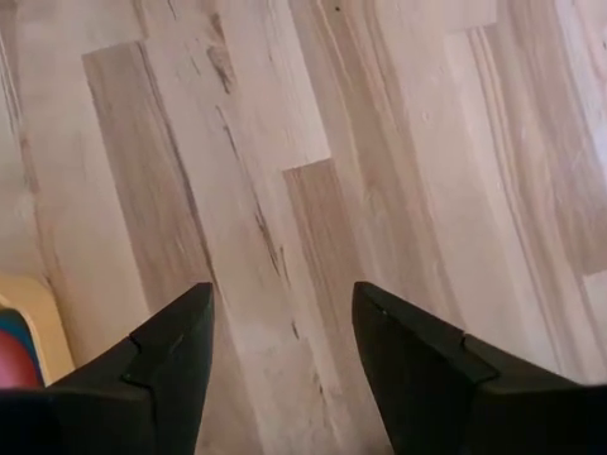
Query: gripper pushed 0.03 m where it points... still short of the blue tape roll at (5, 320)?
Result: Yes.
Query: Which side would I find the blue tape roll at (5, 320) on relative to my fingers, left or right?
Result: Pretty sure it's left.
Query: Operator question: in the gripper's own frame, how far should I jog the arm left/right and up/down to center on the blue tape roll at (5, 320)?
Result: Move 0.136 m to the left and 0.062 m down.
